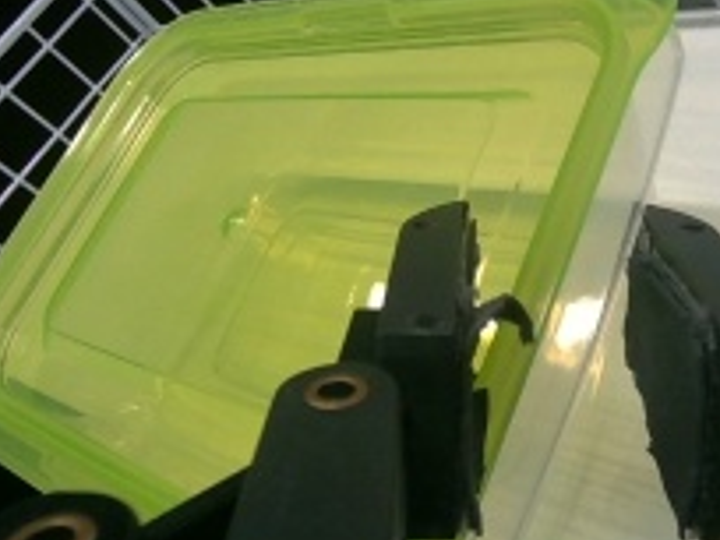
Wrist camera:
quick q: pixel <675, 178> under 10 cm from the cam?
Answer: No.
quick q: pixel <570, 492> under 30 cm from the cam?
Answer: Yes.
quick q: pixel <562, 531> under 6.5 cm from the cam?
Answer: No.
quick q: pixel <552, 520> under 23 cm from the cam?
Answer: Yes.
